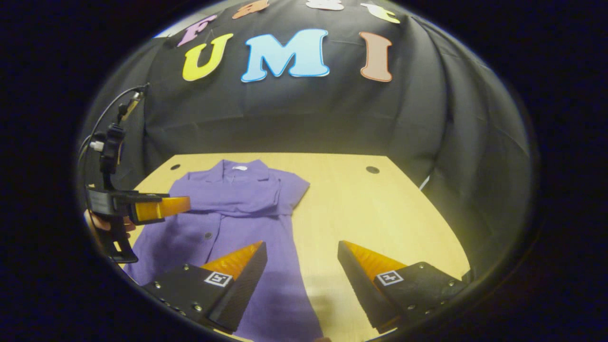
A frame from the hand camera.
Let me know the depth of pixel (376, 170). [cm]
about 53.9 centimeters
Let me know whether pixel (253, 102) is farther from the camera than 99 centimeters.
no
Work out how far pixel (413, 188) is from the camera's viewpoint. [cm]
about 43.4 centimeters
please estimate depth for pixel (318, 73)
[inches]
about 17.3 inches
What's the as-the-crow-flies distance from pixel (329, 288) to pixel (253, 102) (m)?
about 0.695 meters
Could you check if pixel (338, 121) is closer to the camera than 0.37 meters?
no
